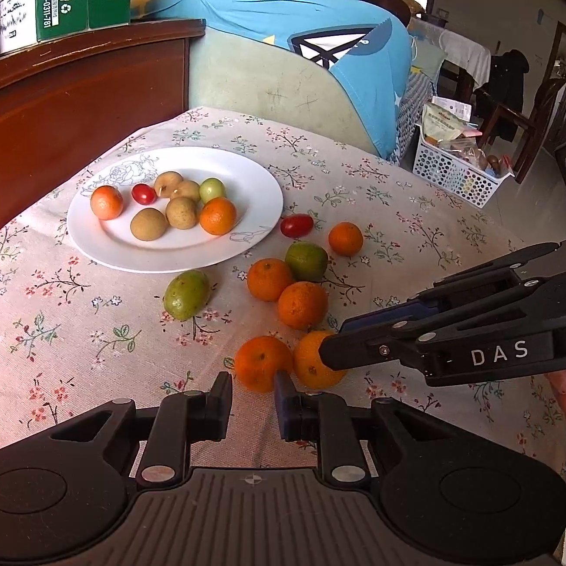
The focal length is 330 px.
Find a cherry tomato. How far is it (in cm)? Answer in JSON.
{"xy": [296, 224], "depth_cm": 27.1}
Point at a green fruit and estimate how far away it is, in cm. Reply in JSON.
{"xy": [187, 293], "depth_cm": 20.5}
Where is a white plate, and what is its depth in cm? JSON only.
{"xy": [107, 242], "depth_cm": 24.4}
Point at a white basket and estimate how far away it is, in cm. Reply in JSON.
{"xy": [433, 163], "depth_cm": 105.1}
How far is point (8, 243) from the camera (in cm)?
24.5
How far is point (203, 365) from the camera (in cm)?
19.7
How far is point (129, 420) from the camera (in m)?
0.087
